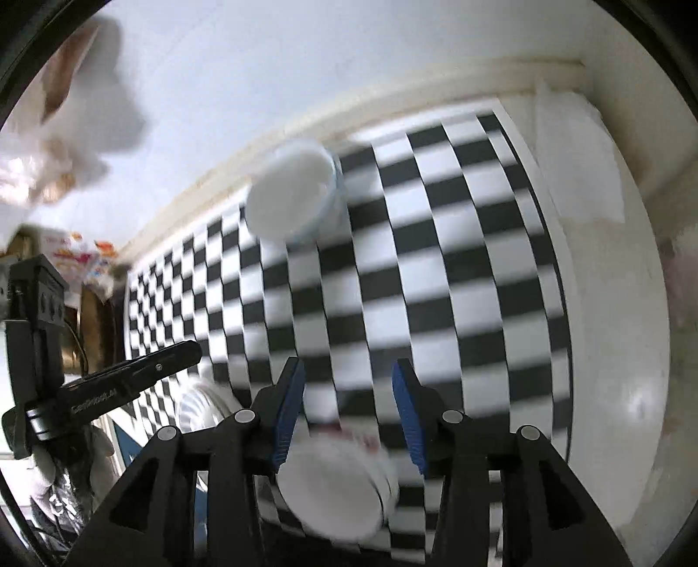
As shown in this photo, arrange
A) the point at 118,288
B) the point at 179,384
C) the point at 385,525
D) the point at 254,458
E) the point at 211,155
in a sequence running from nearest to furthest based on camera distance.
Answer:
the point at 254,458 → the point at 385,525 → the point at 211,155 → the point at 179,384 → the point at 118,288

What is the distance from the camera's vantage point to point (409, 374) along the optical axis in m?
0.103

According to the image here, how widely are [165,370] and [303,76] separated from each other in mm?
303

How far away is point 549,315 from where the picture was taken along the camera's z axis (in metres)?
0.183

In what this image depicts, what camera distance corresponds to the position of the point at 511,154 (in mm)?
205

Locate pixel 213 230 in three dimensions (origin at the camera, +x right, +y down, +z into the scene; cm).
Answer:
(-22.0, -10.8, 39.0)

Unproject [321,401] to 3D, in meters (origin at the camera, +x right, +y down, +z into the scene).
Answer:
(-0.029, 0.113, 0.273)

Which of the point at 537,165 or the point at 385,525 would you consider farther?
the point at 385,525

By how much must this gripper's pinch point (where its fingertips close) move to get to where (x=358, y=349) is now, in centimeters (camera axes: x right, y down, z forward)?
(0.9, 1.5, 13.0)

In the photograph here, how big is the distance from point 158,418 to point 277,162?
59.2 cm

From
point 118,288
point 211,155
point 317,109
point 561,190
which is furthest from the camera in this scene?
point 118,288

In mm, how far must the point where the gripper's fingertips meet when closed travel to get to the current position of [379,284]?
139

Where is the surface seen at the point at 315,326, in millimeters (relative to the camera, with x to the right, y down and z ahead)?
(-36, 33, 285)

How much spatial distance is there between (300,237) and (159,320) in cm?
42.9

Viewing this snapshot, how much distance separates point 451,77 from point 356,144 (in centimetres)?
14.3

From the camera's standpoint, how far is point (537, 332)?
0.614ft

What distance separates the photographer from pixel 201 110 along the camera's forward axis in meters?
0.223

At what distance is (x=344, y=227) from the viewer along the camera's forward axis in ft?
0.917

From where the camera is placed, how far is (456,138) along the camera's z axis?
232 millimetres

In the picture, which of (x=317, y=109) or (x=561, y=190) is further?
(x=317, y=109)

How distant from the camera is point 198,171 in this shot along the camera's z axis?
1.104ft

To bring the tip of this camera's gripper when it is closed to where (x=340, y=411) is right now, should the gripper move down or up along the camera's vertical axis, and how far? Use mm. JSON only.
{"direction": "down", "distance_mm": 84}

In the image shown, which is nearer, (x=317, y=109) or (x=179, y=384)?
(x=317, y=109)

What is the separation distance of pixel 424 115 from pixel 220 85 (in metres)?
0.231

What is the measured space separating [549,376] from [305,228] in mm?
254

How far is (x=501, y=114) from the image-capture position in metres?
0.209

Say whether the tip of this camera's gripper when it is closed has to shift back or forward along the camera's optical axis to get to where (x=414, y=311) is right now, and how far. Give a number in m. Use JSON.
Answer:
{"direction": "forward", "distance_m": 0.110}
